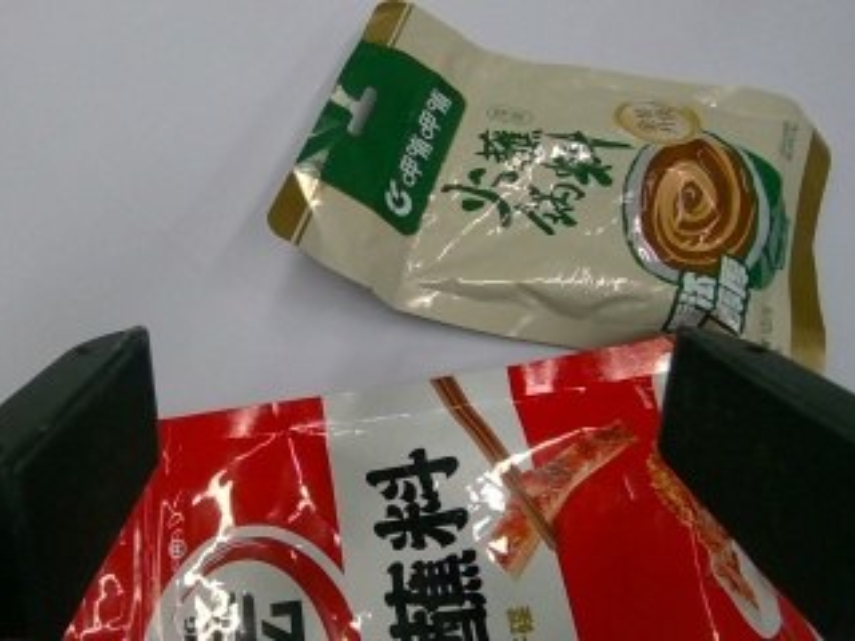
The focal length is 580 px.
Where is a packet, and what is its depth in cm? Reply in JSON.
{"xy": [567, 206], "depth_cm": 19.9}
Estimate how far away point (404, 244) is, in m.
0.202
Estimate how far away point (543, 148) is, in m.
0.211
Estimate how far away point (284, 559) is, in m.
0.166
